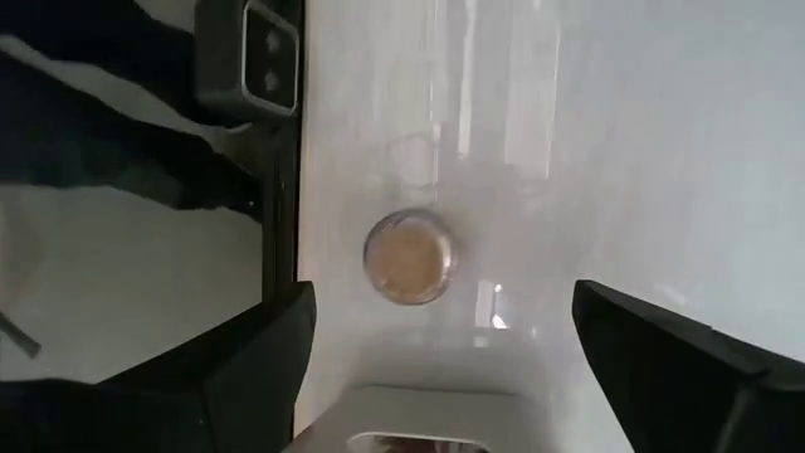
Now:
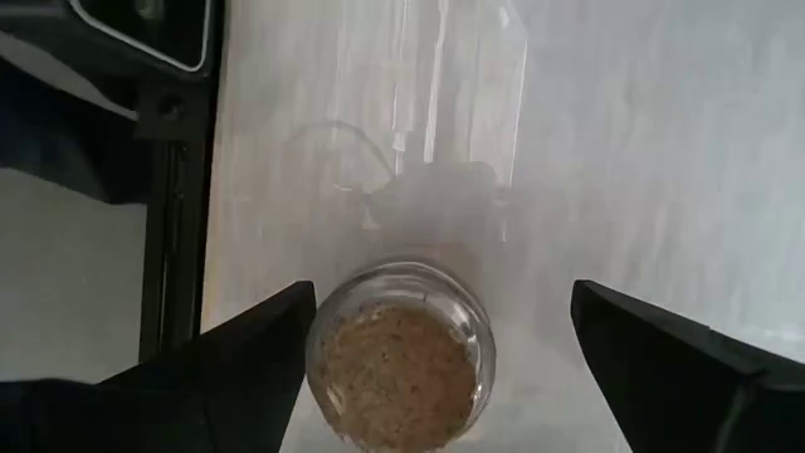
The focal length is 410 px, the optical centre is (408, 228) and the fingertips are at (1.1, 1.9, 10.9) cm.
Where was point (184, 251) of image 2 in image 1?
[286, 220]
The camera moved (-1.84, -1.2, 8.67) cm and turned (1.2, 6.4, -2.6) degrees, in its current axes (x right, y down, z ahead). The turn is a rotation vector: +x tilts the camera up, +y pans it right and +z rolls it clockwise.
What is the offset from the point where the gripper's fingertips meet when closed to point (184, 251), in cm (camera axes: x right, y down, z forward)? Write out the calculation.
Same point in image 1: (286, 220)
Lens distortion: small
With the camera's turn undone = (286, 220) rotated by (-1.2, -6.4, 2.6) degrees = (235, 222)
Parallax in x = 235 - 184 = 51 px
Pixels from centre = 235 - 408 = -173 px
Depth = (focal length * move right - pixels from centre * move ahead) / parallax = (410 * (-1.84) - (-173) * 8.67) / 51 = (-754.4 - (-1499.91)) / 51 = 745.51 / 51 = 14.6 cm
Right of the camera = (x - centre x) * depth / focal length = (184 - 408) * 14.6 / 410 = -8.0 cm
Down from the camera = (y - centre y) * depth / focal length = (251 - 228) * 14.6 / 410 = 0.8 cm
Offset = (right, down, depth) - fingertips = (-8.0, 0.8, 14.6) - (1.1, 1.9, 10.9) = (-9.1, -1.1, 3.7) cm
Would closing now pinch that exact spot? no
